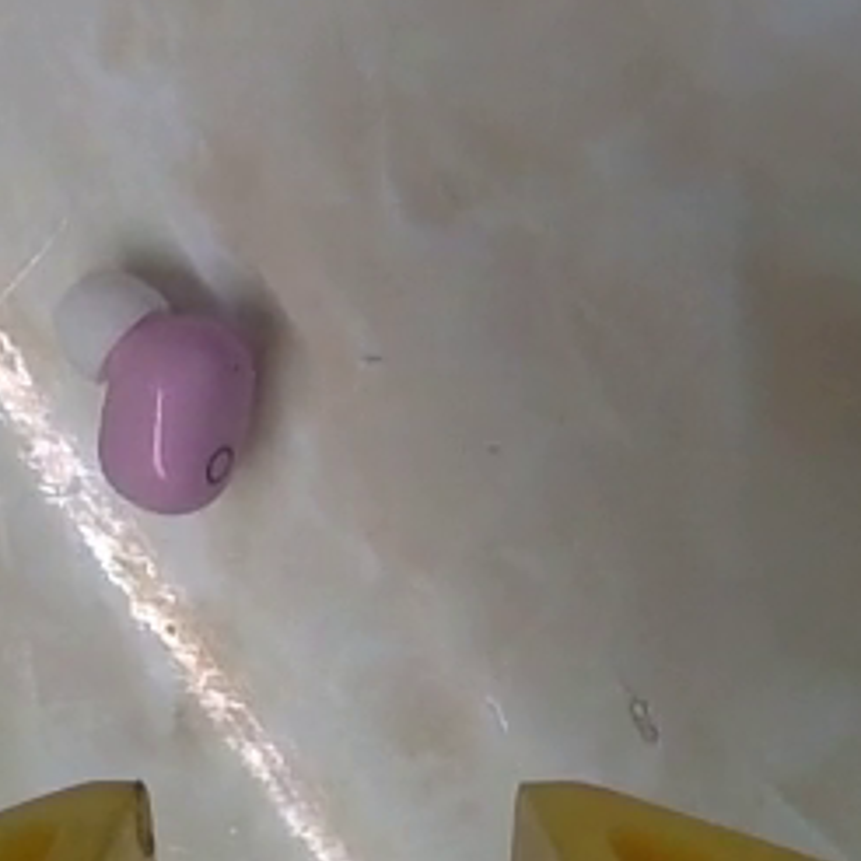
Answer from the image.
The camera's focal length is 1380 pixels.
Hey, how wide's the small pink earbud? About 17 millimeters, judging by the image.
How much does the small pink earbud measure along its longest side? Probably 26 millimeters.
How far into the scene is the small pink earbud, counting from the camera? Estimated at 143 millimeters.
